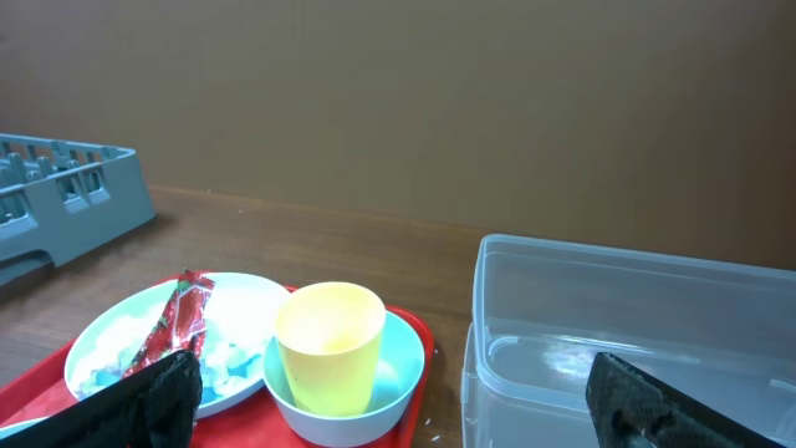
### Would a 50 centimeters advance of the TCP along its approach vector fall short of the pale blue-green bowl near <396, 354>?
Nope

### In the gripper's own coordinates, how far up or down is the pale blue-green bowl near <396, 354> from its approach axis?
Down by 16.9 centimeters

